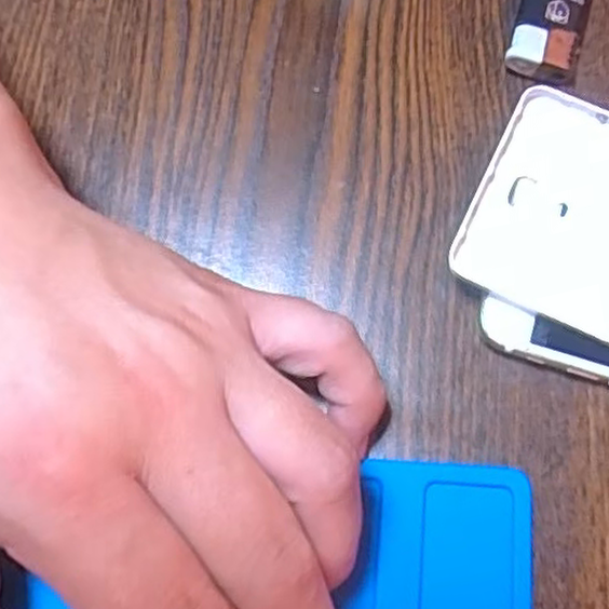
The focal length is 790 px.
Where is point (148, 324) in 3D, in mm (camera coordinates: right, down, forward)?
(-35, 4, 188)

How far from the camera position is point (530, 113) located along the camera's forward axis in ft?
0.80

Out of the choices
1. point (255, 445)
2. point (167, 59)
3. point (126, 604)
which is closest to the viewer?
point (126, 604)

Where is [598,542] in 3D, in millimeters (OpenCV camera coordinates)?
(82, 67, 217)

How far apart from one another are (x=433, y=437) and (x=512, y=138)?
0.318 feet

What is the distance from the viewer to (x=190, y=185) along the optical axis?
10.24 inches

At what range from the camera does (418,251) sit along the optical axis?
0.812 feet

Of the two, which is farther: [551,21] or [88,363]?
[551,21]

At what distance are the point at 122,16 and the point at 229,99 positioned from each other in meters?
0.05

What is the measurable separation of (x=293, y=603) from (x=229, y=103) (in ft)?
0.53

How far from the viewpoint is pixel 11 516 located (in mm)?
165

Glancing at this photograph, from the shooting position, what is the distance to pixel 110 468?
16.8 cm

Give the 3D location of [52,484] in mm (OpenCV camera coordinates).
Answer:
(-49, 35, 164)

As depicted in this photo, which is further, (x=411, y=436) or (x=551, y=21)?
(x=551, y=21)

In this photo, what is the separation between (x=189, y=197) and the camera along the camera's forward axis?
25.9 cm

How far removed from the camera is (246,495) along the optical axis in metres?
0.18

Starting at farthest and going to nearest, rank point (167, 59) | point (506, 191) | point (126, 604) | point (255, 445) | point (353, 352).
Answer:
point (167, 59), point (506, 191), point (353, 352), point (255, 445), point (126, 604)

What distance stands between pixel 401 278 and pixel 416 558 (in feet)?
0.27

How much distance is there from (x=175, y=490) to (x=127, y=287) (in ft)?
0.16

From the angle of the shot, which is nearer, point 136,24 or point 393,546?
point 393,546

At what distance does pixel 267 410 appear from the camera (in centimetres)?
18.7

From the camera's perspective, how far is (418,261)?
0.25 metres

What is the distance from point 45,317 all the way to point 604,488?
15.6cm
